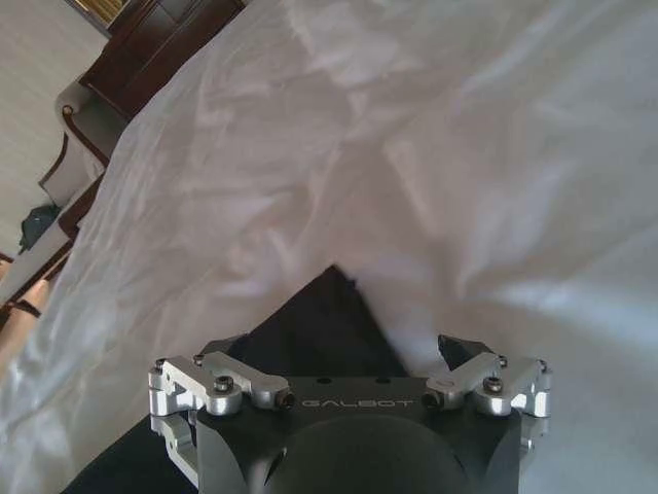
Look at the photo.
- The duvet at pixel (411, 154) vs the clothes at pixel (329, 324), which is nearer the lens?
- the clothes
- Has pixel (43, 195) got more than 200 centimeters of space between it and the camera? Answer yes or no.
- yes
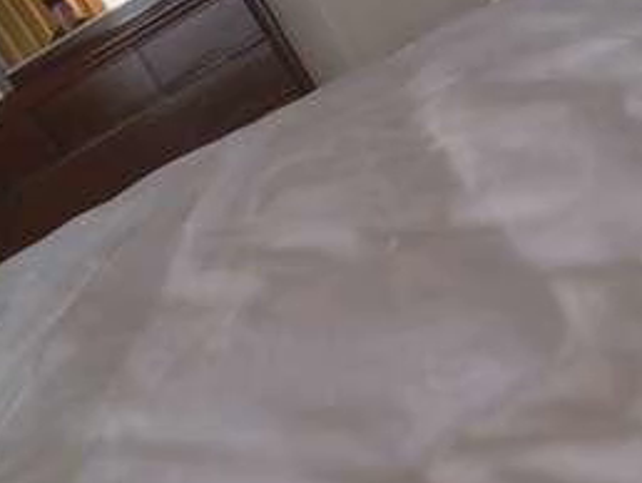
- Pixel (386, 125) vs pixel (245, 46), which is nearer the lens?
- pixel (386, 125)
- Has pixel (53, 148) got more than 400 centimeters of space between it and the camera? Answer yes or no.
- no
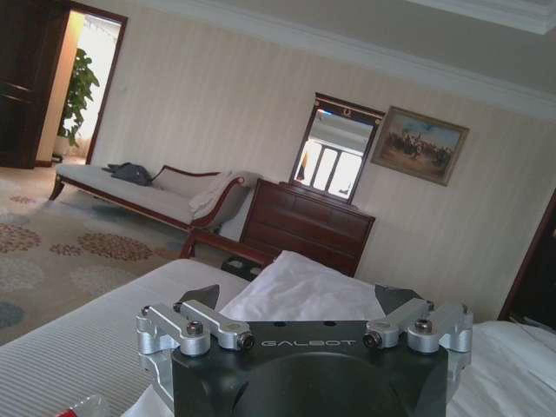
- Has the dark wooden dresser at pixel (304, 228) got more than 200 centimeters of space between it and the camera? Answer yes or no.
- yes
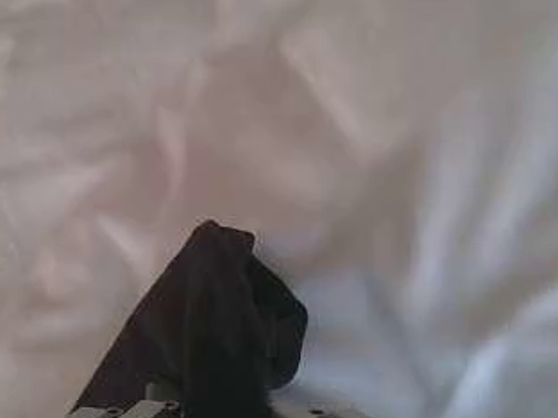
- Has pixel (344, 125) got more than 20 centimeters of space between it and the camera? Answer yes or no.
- yes
